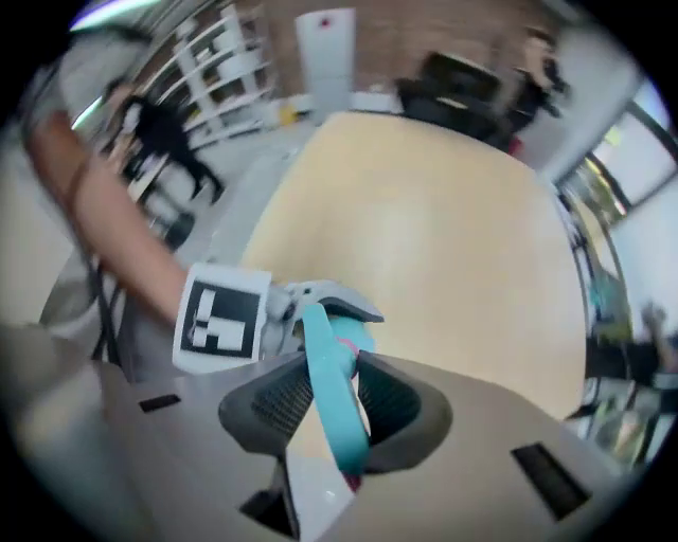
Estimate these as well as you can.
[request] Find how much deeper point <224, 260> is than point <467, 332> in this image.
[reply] 1036mm
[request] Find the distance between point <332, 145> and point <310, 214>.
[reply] 286mm
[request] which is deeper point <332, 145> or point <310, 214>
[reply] point <332, 145>
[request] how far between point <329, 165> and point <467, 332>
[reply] 507mm
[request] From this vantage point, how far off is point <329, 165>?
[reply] 386mm
